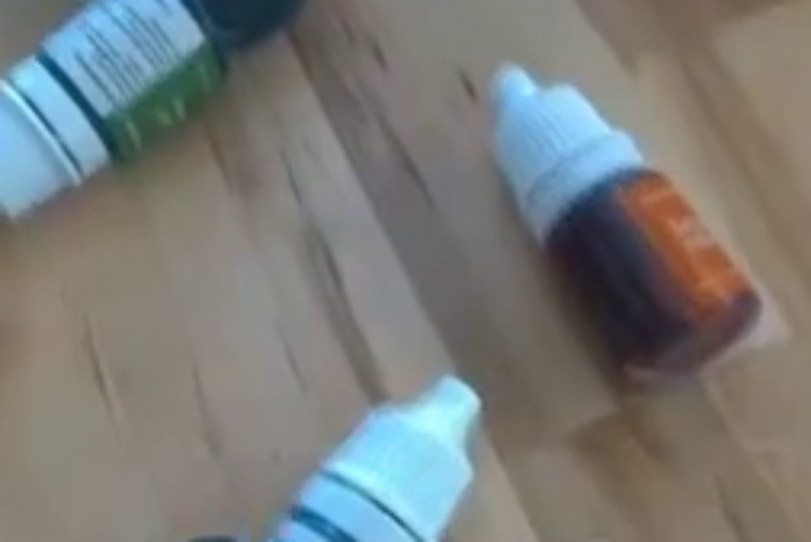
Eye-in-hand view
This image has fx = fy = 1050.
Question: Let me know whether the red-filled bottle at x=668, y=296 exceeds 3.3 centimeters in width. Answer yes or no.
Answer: No.

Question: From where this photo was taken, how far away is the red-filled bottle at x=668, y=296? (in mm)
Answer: 127 millimeters.

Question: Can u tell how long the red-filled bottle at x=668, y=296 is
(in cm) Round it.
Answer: 5 centimeters.

